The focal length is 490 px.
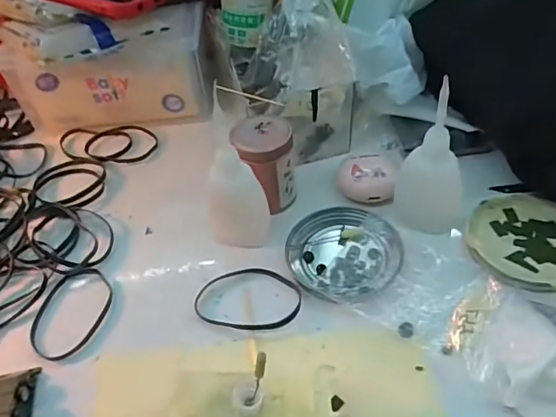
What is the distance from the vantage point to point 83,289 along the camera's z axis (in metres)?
0.340

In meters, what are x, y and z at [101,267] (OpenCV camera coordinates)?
(-0.128, 0.043, 0.354)

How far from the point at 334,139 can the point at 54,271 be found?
0.241 m

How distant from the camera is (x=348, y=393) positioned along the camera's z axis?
10.86 inches

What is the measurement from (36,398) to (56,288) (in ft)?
0.263

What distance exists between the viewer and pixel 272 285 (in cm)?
33.1

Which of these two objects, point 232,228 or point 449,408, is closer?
point 449,408

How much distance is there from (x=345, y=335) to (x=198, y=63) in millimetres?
275

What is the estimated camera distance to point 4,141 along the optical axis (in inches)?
18.38

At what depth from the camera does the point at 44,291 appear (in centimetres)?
34.1

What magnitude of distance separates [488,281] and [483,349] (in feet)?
0.160

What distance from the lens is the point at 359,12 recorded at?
1.478 ft

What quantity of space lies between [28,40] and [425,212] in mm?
333

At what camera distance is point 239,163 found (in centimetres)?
32.1

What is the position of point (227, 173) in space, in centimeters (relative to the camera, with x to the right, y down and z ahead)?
(-3.3, -2.3, 31.9)

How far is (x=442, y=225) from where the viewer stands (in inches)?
13.19

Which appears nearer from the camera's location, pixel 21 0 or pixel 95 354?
pixel 95 354

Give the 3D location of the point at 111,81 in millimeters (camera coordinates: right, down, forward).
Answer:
(-149, -114, 436)

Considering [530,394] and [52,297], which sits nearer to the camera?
[530,394]

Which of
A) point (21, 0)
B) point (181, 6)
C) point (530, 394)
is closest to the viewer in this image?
point (530, 394)

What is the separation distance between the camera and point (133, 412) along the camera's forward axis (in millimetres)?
279

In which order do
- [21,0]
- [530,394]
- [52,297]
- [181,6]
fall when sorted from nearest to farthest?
[530,394]
[52,297]
[21,0]
[181,6]

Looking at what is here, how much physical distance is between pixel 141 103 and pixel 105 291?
0.197 meters
